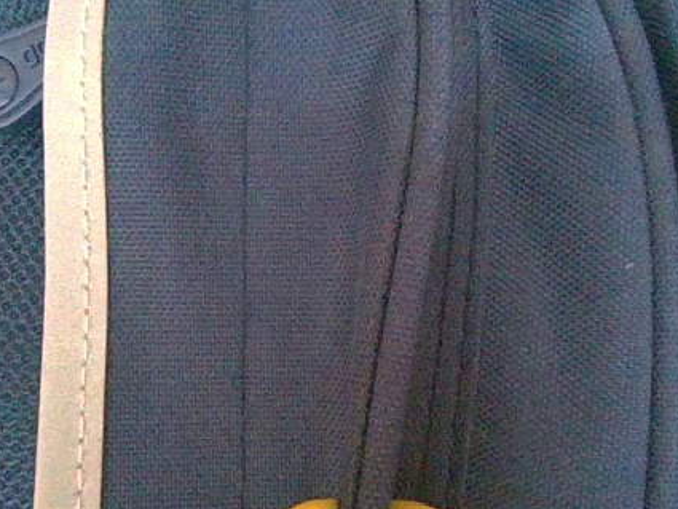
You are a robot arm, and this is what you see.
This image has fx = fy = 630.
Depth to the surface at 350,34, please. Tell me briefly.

Roughly 106 mm from the viewpoint.

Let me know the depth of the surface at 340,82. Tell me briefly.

Estimated at 105 mm.

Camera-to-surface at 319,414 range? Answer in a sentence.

It's roughly 97 mm from the lens.

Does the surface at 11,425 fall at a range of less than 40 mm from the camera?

No.

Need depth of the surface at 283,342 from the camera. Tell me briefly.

About 101 mm.

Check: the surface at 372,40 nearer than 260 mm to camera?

Yes.

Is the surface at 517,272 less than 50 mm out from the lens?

No.

